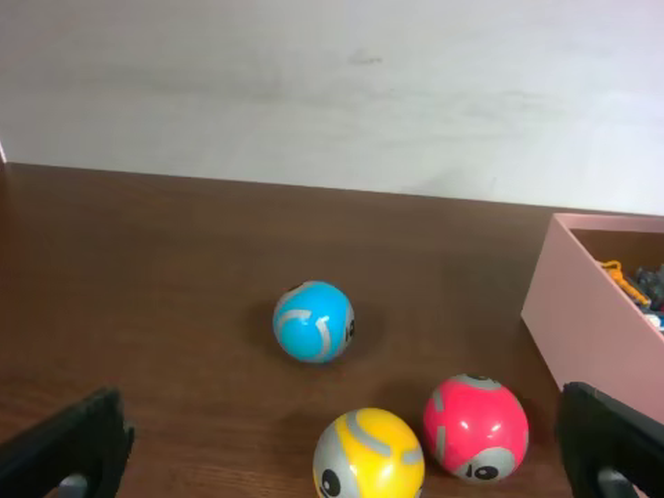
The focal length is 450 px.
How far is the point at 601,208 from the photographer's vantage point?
0.60 meters

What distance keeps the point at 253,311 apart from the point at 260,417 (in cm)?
11.4

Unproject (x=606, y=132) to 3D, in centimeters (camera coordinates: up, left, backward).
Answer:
(14.9, -35.0, -55.7)

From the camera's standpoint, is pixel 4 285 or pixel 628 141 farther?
pixel 628 141

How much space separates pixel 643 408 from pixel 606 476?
0.659 ft

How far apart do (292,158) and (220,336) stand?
1.082ft

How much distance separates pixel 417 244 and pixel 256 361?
24.3 centimetres

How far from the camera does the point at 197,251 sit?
0.48 meters

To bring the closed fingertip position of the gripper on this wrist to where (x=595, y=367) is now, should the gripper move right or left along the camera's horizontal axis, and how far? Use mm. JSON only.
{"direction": "right", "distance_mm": 169}

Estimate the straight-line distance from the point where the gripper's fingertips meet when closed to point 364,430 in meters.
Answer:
0.15

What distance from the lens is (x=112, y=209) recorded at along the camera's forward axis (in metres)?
0.57

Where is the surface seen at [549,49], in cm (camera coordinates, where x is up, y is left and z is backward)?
(23.8, -25.9, -52.2)

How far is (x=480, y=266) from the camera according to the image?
1.557 ft

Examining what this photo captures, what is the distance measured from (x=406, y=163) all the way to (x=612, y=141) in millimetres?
264

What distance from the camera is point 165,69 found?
1.957 feet

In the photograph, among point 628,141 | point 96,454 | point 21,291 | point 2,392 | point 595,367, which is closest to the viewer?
point 96,454

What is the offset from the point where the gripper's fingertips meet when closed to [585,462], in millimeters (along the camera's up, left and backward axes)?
(-7, -46, 12)

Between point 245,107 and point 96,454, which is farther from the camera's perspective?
point 245,107

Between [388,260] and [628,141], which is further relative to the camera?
[628,141]

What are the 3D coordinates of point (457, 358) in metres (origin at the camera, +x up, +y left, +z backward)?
(-0.087, -0.099, -0.353)

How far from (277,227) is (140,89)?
0.28 metres

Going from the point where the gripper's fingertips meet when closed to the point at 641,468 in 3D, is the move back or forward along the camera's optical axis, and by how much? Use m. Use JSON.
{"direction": "back", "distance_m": 0.027}

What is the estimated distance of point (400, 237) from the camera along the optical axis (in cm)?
52.5

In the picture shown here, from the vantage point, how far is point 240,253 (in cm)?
48.2

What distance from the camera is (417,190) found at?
0.63 meters

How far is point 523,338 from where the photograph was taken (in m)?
0.38

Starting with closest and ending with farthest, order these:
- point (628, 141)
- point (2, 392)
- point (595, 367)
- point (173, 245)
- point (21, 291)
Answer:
1. point (595, 367)
2. point (2, 392)
3. point (21, 291)
4. point (173, 245)
5. point (628, 141)
